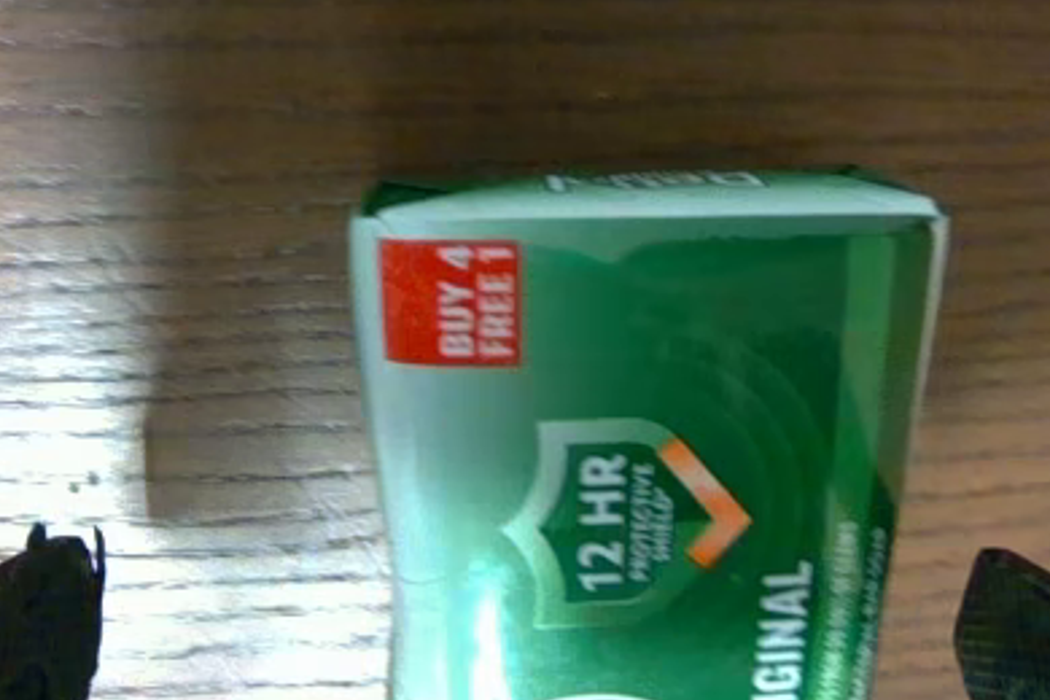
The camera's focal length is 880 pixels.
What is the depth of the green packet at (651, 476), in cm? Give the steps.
Physical size ≈ 5.0 cm
Edge pixels: (380, 476), (900, 476)
Size in pixels = 900 − 380 = 520 px
Distance = focal length × physical size ÷ size in pixels = 880 × 5.0 ÷ 520 = 8.5 cm
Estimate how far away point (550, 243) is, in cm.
7.6
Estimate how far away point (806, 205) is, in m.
0.078
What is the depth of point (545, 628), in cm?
8.4
